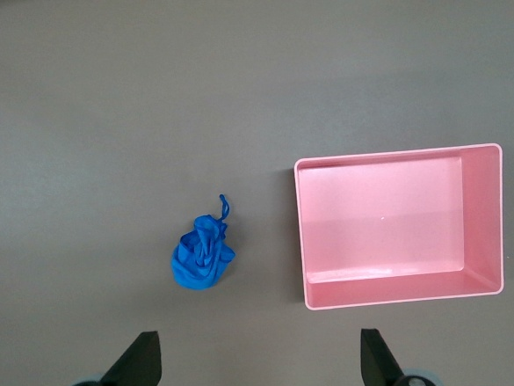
Is 99 cm more than the distance from the fingertips to the thin blue material? Yes or no? Answer: Yes
